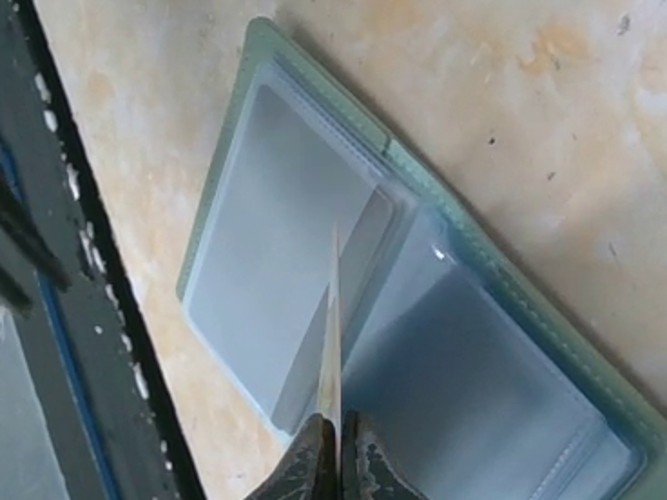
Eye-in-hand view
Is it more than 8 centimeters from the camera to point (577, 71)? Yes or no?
yes
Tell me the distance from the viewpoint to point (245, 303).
23.2 centimeters
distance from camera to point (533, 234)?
16.1 centimeters
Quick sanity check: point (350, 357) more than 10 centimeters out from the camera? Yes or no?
yes
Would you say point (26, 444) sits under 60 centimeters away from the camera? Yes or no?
yes
